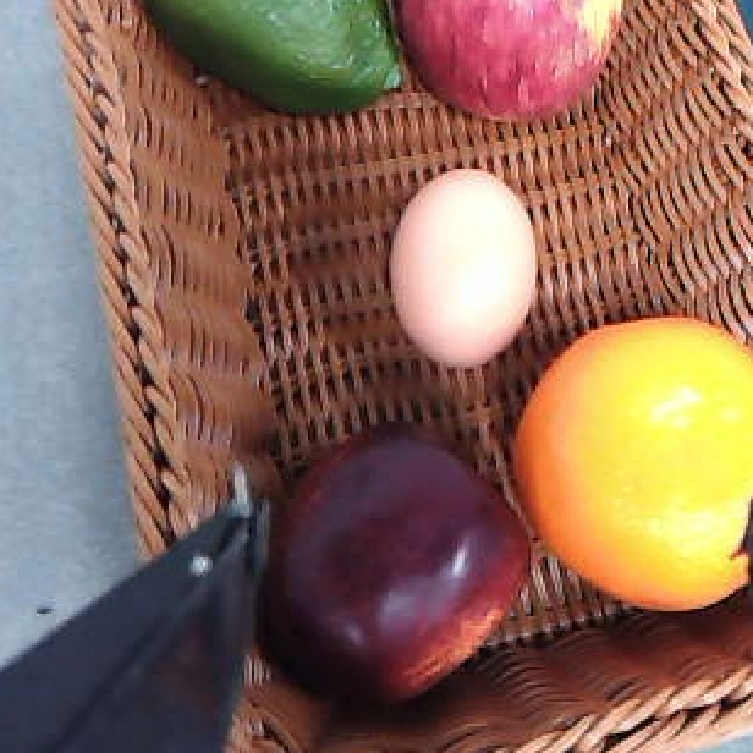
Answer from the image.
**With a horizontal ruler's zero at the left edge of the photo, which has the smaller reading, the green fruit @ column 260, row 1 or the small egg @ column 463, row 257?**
The green fruit

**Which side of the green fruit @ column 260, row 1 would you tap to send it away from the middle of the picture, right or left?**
Right

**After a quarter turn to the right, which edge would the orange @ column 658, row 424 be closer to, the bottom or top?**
Bottom

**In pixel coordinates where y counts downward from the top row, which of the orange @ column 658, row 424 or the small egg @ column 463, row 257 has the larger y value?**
The orange

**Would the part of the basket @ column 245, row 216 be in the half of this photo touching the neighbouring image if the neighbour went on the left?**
Yes

